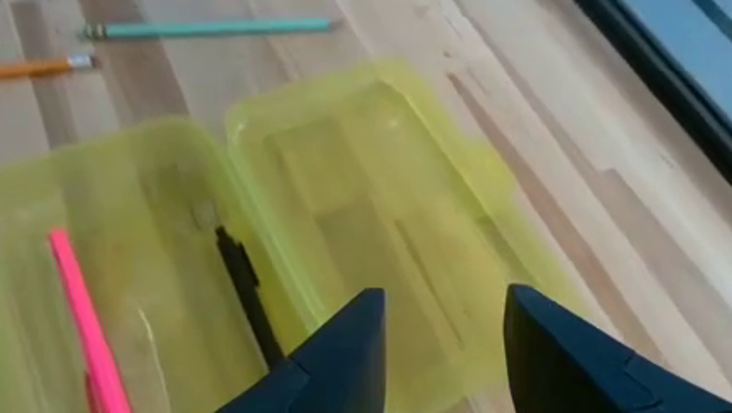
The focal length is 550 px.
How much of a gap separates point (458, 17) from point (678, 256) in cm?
23.6

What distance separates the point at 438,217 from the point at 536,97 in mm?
127

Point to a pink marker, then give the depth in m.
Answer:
[88,325], 0.294 m

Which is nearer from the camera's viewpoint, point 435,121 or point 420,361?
point 420,361

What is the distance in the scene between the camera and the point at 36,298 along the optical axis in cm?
30.4

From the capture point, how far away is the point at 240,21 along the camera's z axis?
40.8 centimetres

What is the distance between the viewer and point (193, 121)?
366mm

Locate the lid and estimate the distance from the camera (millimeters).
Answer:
[381,205], 344 millimeters

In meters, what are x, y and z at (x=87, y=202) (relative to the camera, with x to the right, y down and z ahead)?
(-0.166, -0.003, 0.334)

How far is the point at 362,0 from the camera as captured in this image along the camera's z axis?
0.428 m

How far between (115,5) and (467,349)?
34.7cm

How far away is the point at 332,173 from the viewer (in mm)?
353

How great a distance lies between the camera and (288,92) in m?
0.381

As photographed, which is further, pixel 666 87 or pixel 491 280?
pixel 666 87

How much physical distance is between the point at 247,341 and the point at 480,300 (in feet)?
0.439

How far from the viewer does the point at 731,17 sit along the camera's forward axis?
167.7cm

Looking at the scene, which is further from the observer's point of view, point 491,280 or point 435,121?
point 435,121

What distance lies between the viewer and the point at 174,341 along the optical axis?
0.297 metres

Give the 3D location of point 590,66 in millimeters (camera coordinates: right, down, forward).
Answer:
(172, -107, 411)
